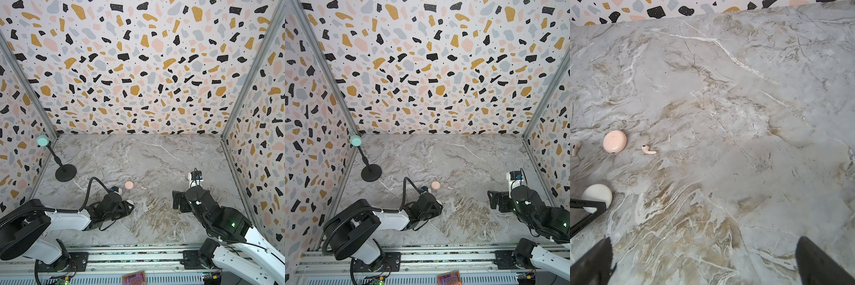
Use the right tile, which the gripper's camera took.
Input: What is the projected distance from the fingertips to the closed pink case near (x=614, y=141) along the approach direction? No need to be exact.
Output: ~12 inches
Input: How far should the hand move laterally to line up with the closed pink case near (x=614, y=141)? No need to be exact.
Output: left 7 inches
